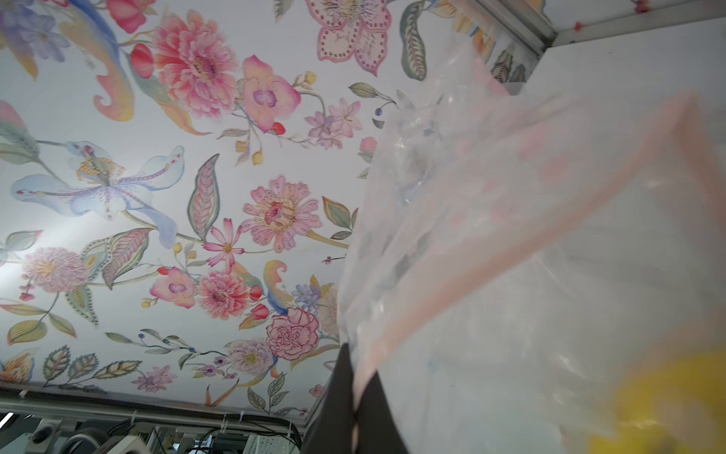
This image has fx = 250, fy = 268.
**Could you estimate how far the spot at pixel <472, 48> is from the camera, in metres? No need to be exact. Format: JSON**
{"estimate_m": 0.43}

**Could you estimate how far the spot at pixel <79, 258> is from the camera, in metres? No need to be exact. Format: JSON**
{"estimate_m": 0.45}

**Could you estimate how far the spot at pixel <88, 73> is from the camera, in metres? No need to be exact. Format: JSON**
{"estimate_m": 0.35}

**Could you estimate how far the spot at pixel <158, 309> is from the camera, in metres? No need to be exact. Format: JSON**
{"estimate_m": 0.52}

